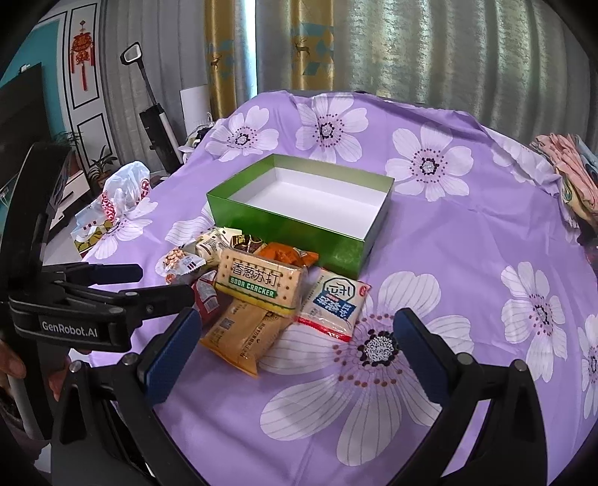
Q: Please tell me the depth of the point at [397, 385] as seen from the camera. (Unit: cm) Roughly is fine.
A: Somewhere near 19cm.
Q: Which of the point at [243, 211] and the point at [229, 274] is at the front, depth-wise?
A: Should be the point at [229, 274].
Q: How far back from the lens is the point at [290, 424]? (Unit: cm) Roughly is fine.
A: It's roughly 16cm from the lens.
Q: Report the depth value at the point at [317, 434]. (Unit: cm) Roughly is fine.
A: About 16cm.
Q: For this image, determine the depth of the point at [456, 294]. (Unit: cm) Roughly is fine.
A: The camera is 27cm from the point at [456, 294].
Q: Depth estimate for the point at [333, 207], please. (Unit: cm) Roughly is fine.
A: 44cm, roughly.
